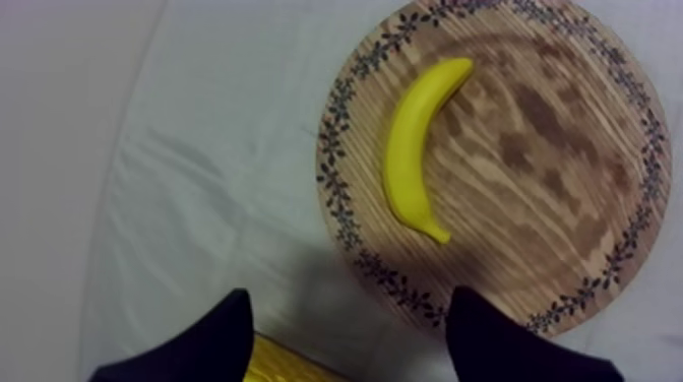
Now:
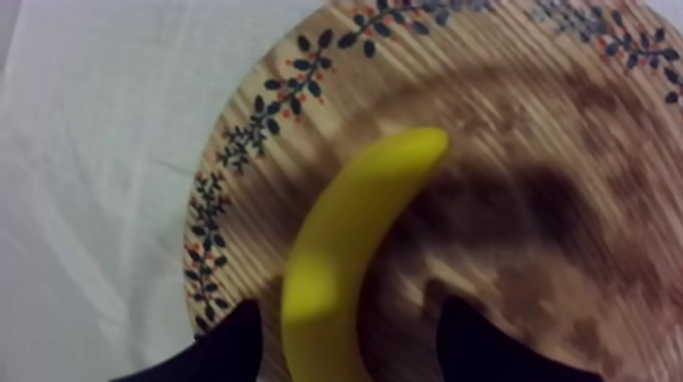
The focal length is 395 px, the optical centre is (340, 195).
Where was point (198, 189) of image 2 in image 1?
[336, 87]
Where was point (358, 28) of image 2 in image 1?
[430, 13]
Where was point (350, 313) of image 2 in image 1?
[420, 150]
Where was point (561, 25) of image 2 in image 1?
[530, 15]
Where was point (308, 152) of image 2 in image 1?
[402, 70]
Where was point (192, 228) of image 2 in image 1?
[329, 108]
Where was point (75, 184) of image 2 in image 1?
[233, 90]
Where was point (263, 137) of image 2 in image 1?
[378, 61]
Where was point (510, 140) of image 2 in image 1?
[504, 70]
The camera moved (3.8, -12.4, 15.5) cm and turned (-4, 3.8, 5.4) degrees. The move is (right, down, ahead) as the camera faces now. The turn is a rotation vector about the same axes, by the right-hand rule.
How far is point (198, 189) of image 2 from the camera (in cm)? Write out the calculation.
In image 1: (336, 87)
Lens distortion: too large to triangulate
Depth ≈ 20.3 cm
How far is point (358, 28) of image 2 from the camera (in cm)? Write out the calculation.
In image 1: (430, 13)
Lens distortion: too large to triangulate
Depth ≈ 17.5 cm
